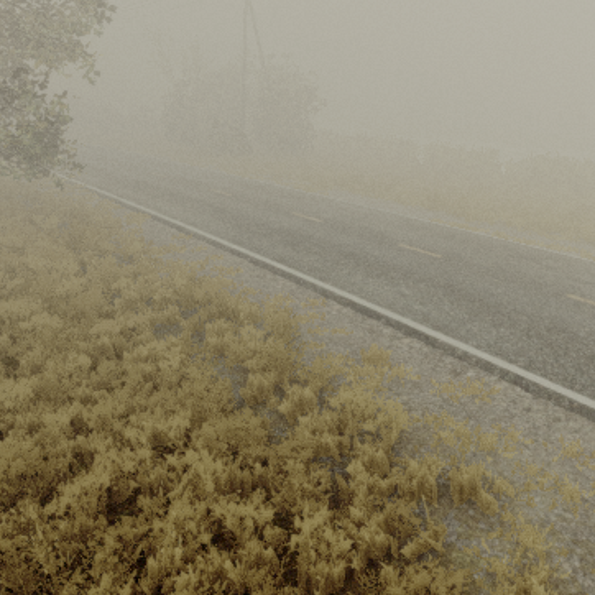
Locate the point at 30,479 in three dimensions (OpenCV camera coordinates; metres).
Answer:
(-2.74, 1.89, 5.77)

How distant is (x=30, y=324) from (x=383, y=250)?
8351 mm

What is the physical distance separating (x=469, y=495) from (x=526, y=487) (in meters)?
0.69

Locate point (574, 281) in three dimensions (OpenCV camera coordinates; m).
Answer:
(6.41, -0.36, 11.54)

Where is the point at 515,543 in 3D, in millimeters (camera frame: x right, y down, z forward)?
(2148, 2412, 4961)

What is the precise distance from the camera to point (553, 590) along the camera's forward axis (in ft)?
14.4

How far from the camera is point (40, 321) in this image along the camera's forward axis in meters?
9.39

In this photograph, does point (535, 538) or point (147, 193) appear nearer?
point (535, 538)

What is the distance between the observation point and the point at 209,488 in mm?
5429

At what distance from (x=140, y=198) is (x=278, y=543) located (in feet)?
59.2

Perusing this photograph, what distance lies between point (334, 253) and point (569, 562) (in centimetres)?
982

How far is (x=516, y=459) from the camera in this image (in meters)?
6.14

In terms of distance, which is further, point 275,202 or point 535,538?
point 275,202

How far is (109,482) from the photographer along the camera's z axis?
545 cm

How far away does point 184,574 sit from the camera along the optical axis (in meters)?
4.64

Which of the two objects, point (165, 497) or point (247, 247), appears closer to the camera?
point (165, 497)

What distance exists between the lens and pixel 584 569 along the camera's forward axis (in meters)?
4.63

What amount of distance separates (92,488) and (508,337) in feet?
22.2

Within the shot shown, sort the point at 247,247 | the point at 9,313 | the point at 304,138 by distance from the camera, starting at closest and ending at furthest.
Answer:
the point at 9,313, the point at 247,247, the point at 304,138

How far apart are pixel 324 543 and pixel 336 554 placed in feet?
0.49

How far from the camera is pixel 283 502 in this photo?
224 inches

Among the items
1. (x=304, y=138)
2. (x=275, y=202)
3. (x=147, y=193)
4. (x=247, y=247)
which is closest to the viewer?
(x=247, y=247)

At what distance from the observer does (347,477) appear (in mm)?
6011
